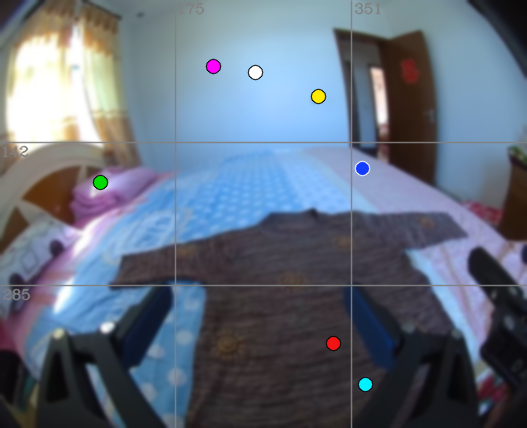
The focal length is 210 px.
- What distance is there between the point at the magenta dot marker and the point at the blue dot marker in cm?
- 207.0 centimetres
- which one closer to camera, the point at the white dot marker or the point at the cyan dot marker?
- the point at the cyan dot marker
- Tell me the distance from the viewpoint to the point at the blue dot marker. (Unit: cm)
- 90.3 centimetres
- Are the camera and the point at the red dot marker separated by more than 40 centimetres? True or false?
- false
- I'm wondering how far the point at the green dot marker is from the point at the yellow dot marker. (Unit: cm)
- 234.6 centimetres
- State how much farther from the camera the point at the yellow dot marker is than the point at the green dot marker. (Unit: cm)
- 108.5 centimetres
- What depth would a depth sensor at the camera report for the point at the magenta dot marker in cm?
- 188.0 centimetres
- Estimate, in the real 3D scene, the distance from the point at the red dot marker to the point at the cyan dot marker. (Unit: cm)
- 8.0 centimetres
